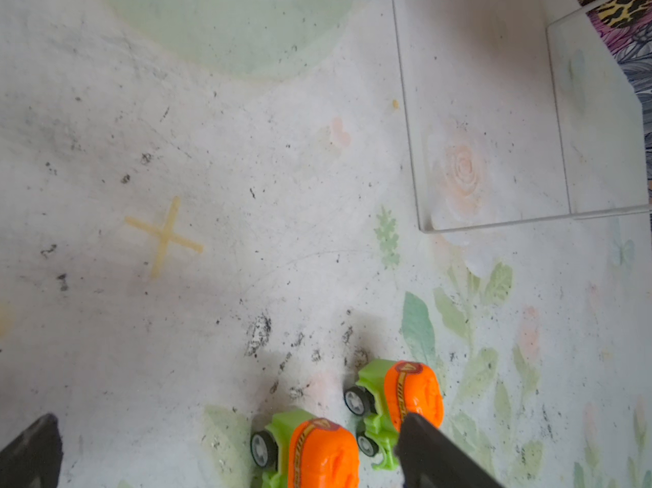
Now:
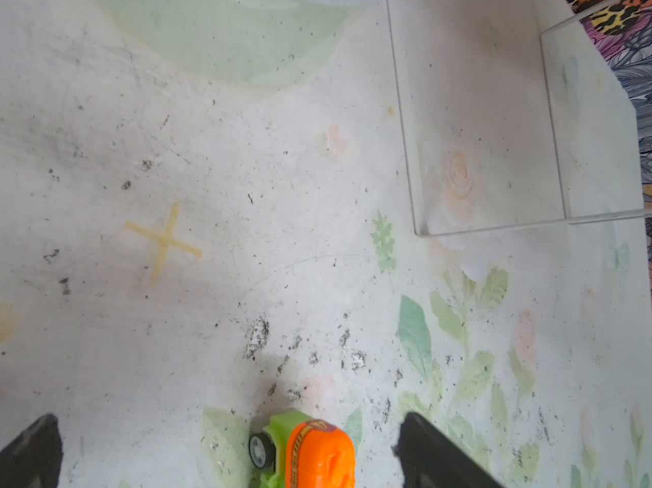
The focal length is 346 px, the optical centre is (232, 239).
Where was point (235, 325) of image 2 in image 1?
[237, 322]
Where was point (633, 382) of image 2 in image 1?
[636, 379]
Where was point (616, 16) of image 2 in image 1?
[623, 8]
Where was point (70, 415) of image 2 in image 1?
[68, 413]
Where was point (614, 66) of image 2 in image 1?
[621, 60]
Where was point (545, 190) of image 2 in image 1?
[550, 185]
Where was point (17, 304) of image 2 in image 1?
[14, 301]
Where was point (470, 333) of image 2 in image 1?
[474, 330]
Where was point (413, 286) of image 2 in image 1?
[417, 283]
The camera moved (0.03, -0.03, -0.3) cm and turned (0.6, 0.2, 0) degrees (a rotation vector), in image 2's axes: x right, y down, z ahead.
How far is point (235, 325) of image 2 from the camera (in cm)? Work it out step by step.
Match in image 1: (237, 322)
Lens distortion: small
With the camera's turn undone = (237, 322) rotated by (-0.6, -0.2, 0) degrees = (236, 326)
Disparity in x = 236 - 235 = 1 px, too small to triangulate
Depth by eye: about 15.3 cm
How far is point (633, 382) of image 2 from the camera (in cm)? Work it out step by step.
Match in image 1: (636, 379)
Lens distortion: small, but non-square pixels can throw off triangulation
Depth by eye: about 45.0 cm
